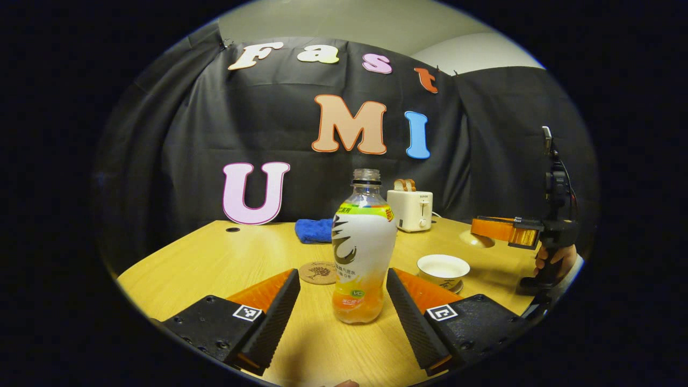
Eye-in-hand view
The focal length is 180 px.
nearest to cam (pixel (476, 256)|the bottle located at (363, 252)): The bottle located at (363, 252).
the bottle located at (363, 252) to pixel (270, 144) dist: 67.1cm.
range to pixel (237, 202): 62.7cm.
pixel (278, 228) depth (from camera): 63.6cm.
